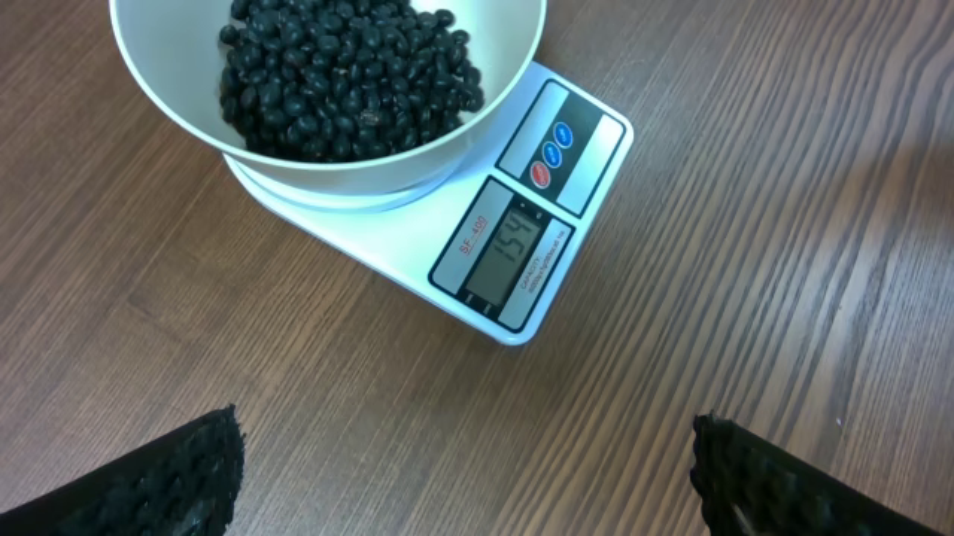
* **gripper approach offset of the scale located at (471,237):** 16 cm
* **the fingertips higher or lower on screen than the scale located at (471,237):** lower
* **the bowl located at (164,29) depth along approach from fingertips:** 15 cm
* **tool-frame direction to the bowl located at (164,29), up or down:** up
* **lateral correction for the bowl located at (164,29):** left
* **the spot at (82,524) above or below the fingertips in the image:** below
